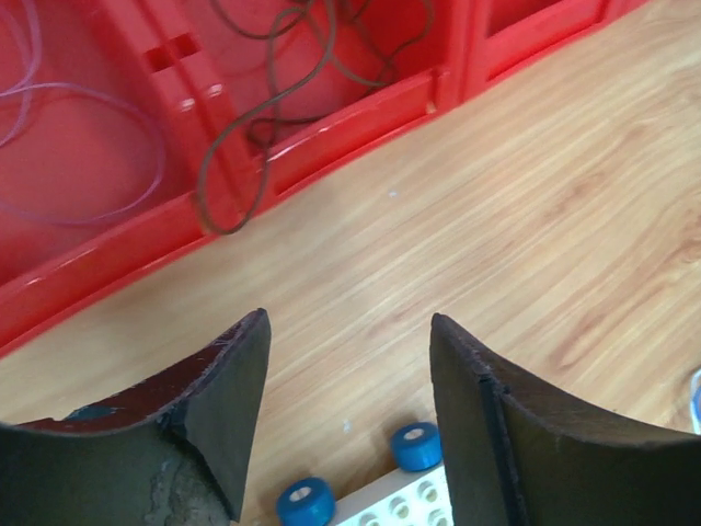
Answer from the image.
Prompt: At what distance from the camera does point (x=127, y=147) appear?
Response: Somewhere near 21.4 centimeters.

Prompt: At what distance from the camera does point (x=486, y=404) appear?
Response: Somewhere near 8.8 centimeters.

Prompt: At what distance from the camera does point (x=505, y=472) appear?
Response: Somewhere near 7.8 centimeters.

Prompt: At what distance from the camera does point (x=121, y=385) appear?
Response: Somewhere near 21.4 centimeters.

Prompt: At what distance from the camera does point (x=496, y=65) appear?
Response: Somewhere near 23.5 centimeters.

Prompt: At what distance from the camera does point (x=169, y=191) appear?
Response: Somewhere near 21.9 centimeters.

